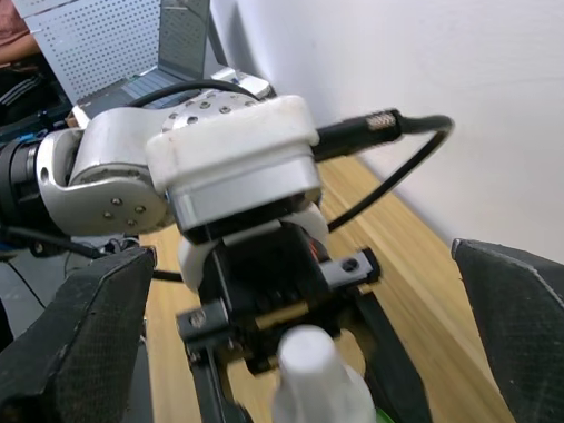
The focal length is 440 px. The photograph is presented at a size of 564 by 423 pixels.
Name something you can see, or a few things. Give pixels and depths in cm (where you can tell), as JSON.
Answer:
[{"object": "cap", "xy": [318, 390], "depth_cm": 10.1}, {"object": "laptop", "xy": [180, 23]}]

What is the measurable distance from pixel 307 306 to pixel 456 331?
0.778 feet

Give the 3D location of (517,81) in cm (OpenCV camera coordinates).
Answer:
(14.1, -7.7, 26.1)

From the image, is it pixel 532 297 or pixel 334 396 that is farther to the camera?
pixel 334 396

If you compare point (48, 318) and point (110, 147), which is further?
point (110, 147)

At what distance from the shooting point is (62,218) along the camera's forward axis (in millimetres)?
206

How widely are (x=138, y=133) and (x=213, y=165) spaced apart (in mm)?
109

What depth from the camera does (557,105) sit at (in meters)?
0.240

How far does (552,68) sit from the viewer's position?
0.767ft

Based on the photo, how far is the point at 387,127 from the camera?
0.454 feet

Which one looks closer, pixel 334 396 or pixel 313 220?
pixel 334 396

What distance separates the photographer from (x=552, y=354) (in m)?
0.070

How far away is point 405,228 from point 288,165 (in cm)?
34.9

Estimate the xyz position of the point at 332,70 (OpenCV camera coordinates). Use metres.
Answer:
(0.063, -0.176, 0.546)

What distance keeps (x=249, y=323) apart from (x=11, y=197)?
0.463 feet

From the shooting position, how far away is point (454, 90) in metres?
0.323

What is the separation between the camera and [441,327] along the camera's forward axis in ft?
1.133

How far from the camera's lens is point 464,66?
301mm
